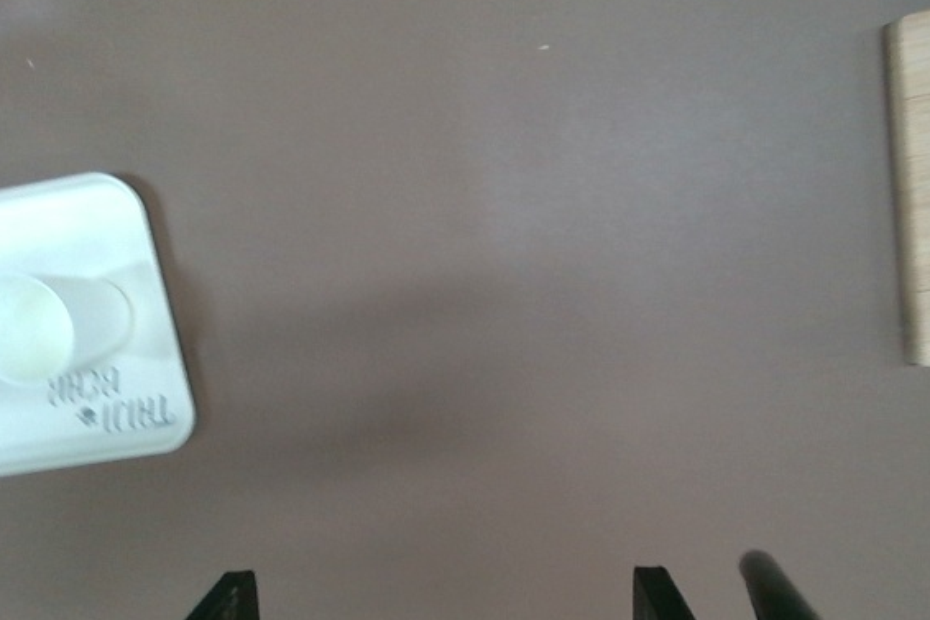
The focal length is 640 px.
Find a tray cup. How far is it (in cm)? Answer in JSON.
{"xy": [33, 324], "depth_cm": 45.3}
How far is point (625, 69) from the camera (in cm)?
44.4
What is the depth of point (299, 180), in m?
0.473
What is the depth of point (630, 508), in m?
0.500
